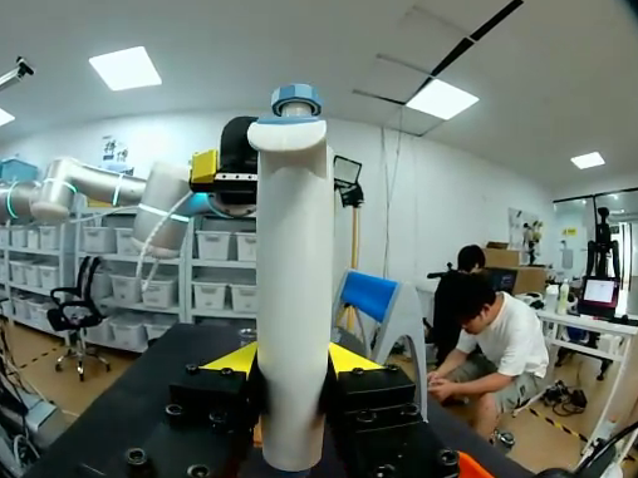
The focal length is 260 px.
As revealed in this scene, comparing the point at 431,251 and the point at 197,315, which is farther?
the point at 431,251

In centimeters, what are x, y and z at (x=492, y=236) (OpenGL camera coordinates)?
(266.8, 6.4, -342.4)

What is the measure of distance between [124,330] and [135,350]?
211 millimetres

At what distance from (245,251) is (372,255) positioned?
4.663ft

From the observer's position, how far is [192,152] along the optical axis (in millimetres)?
2494

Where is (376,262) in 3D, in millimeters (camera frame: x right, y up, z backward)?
(634, -259, -2885)

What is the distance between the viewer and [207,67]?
6.005ft

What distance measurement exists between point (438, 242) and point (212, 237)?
264.2 cm

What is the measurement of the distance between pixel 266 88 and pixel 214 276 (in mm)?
1913

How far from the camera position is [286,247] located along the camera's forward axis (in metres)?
0.08

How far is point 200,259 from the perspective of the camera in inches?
79.06

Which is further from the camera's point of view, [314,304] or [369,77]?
[369,77]

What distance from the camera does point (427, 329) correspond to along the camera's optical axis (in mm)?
2314

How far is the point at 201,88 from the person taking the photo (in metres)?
2.16

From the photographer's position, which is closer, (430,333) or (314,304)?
(314,304)

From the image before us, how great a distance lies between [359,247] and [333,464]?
2614 mm

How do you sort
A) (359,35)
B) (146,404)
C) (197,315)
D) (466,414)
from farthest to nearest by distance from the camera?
1. (197,315)
2. (359,35)
3. (466,414)
4. (146,404)

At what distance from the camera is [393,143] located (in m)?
3.06

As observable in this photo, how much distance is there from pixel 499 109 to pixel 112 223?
435.9 centimetres

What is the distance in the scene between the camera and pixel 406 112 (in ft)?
8.62

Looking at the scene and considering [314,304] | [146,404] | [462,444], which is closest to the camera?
[314,304]

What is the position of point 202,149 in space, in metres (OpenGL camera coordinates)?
(-1.217, 0.968, -2.525)

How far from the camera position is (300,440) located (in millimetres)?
81
